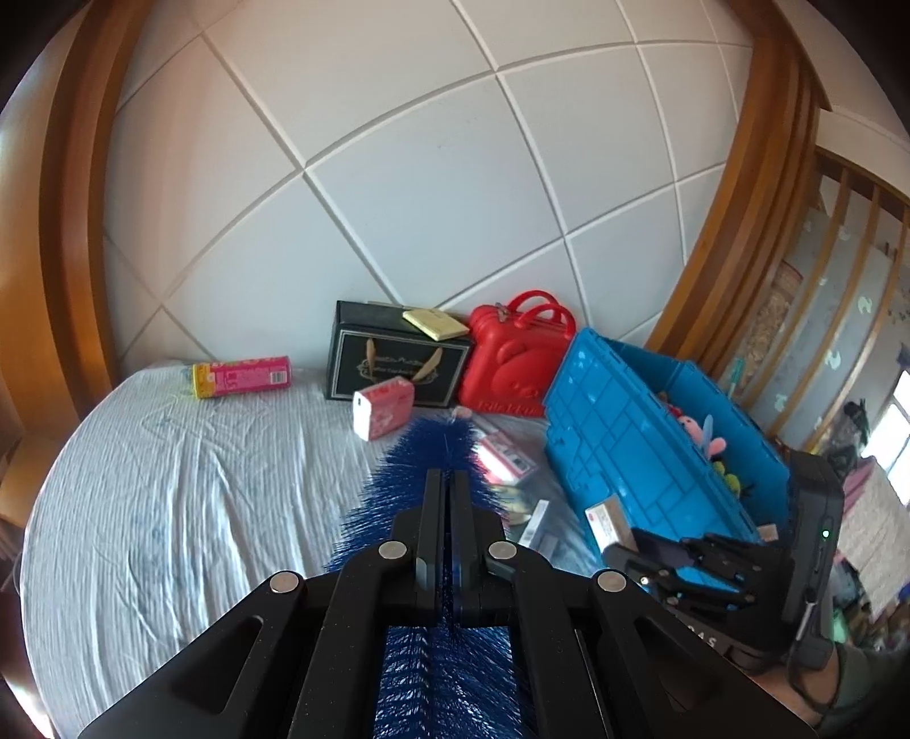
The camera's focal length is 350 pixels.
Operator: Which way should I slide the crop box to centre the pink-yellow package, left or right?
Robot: left
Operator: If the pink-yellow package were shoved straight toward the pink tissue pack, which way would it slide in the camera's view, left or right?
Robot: right
